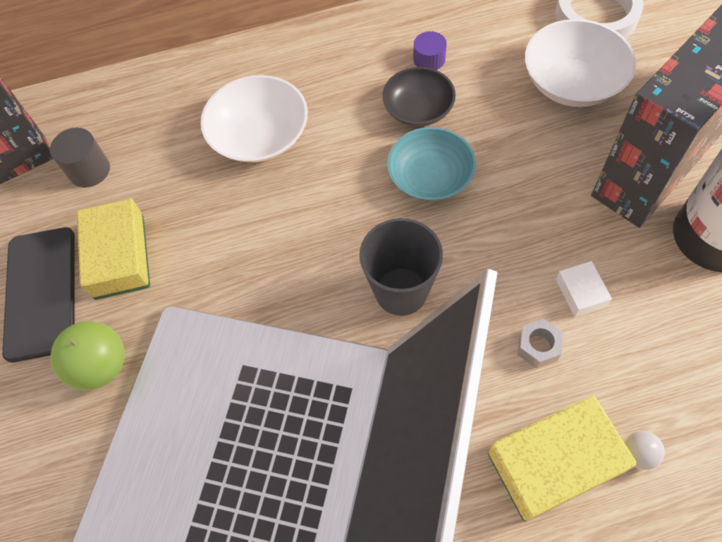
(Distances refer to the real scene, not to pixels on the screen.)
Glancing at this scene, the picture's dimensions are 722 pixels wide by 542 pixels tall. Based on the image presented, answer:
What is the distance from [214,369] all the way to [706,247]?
49.9cm

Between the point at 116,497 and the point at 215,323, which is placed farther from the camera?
the point at 215,323

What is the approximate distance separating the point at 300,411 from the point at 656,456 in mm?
319

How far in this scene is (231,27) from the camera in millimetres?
1200

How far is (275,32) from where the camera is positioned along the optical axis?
0.887 m

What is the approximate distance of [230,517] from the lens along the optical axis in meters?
0.609

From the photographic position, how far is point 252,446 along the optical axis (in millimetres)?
637

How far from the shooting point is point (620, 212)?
0.733 m

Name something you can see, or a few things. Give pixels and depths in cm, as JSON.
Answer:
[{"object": "ball", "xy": [645, 449], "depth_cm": 59.5}, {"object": "nut", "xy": [546, 333], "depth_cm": 67.0}]

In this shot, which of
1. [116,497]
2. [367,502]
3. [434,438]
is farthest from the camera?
[116,497]

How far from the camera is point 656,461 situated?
596mm

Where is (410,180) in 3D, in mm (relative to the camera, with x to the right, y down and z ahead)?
(55, -101, 769)

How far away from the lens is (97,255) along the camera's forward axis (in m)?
0.709

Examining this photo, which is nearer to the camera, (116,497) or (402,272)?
(116,497)

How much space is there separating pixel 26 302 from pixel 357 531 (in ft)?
1.390

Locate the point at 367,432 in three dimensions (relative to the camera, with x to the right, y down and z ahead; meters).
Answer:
(0.006, 0.150, 0.636)

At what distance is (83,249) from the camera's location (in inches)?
28.10

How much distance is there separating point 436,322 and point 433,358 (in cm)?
3.4
